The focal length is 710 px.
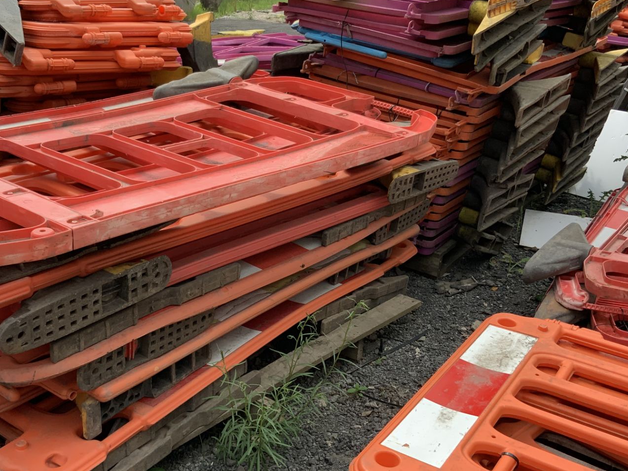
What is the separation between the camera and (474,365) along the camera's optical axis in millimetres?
2958

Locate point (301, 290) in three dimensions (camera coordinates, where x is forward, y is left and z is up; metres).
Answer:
(3.62, 0.07, -0.28)

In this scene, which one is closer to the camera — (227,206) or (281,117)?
(227,206)

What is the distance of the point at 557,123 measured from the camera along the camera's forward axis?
571cm

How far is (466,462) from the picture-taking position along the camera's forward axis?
2336mm

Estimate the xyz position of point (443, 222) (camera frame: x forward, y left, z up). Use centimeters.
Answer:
(499, -89, 9)

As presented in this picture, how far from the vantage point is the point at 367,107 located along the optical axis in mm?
4491

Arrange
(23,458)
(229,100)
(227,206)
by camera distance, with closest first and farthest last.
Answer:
(23,458) < (227,206) < (229,100)

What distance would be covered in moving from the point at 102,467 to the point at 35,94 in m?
2.95

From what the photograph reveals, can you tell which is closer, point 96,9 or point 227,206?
point 227,206

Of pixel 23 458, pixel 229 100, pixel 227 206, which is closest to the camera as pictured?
pixel 23 458

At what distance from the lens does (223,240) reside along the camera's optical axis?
3.18 m

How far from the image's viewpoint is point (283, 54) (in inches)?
213

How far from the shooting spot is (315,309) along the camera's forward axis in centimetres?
369

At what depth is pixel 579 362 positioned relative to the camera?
9.52ft

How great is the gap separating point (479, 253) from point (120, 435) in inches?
136

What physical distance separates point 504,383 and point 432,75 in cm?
242

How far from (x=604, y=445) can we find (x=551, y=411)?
0.85ft

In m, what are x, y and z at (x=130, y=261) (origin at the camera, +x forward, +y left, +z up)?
(2.59, 0.68, -0.10)

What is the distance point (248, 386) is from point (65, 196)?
3.94ft

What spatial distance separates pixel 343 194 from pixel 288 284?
0.67m

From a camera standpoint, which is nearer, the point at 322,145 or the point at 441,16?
the point at 322,145

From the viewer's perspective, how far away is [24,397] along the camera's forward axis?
2.56 meters
